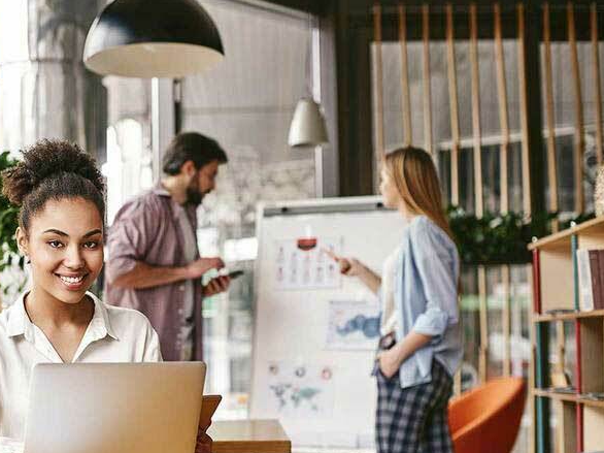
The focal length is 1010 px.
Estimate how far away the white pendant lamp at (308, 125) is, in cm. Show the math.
Edge pixels: (308, 97), (308, 147)
Physical size ≈ 29.7 cm
Size in pixels = 147 - 97 = 50 px
Distance = focal length · physical size / size in pixels = 1010 · 29.7 / 50 = 599.9 cm
